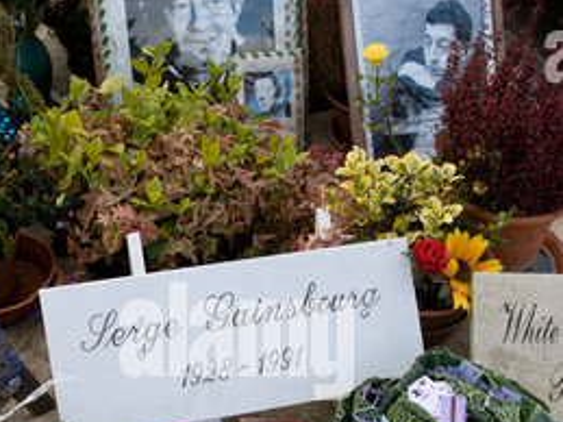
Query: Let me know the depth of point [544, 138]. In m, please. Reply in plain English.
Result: Measured from the camera, point [544, 138] is 1.46 m away.
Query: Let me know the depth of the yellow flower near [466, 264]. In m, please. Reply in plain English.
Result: Measured from the camera, the yellow flower near [466, 264] is 1.46 m away.
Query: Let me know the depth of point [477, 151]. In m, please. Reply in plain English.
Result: Measured from the camera, point [477, 151] is 1.46 m away.
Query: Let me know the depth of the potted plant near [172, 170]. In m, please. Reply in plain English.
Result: Measured from the camera, the potted plant near [172, 170] is 1.43 m away.
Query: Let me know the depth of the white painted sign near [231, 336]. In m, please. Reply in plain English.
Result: Measured from the camera, the white painted sign near [231, 336] is 1.35 m away.
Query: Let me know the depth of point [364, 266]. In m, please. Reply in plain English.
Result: Measured from the camera, point [364, 266] is 1.37 m away.
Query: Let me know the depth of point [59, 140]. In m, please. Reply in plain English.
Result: From where the picture was taken, point [59, 140] is about 1.44 m away.
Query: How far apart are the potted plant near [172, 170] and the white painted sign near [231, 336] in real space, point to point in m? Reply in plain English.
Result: The straight-line distance between the potted plant near [172, 170] and the white painted sign near [231, 336] is 0.24 m.
